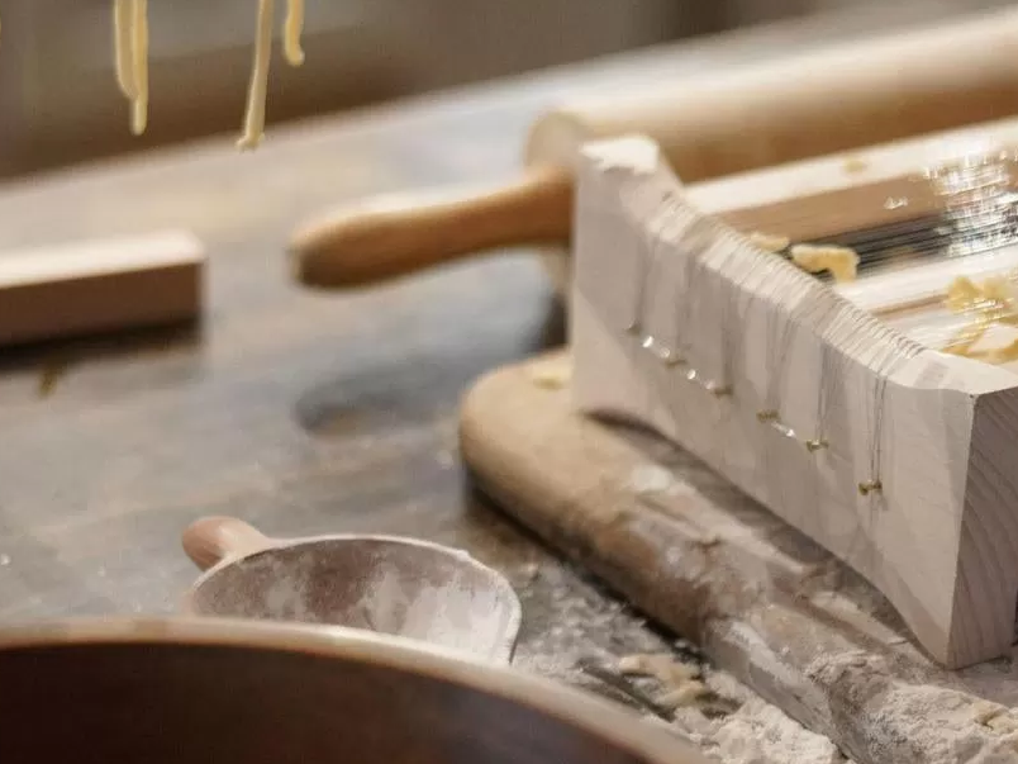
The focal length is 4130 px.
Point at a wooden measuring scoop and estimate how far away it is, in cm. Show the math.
Position in the image: (356, 585)
Opposite edges: (186, 554), (519, 613)
Span in pixels = sqrt((519 - 186)^2 + (613 - 554)^2) = 338 px
Actual span: about 11.0 cm
Depth = focal length * actual span / span in pixels = 4130 * 11.0 / 338 = 134.4 cm
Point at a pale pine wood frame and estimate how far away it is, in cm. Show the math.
Position in the image: (802, 401)
Opposite edges: (579, 214), (1014, 578)
Span in pixels = sqrt((1014 - 579)^2 + (578 - 214)^2) = 567 px
Actual span: about 19.1 cm
Depth = focal length * actual span / span in pixels = 4130 * 19.1 / 567 = 139.1 cm
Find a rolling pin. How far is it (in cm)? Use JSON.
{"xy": [804, 115], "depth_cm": 157.8}
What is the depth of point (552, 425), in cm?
149.9
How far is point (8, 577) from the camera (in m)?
1.441
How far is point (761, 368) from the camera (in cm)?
140.7
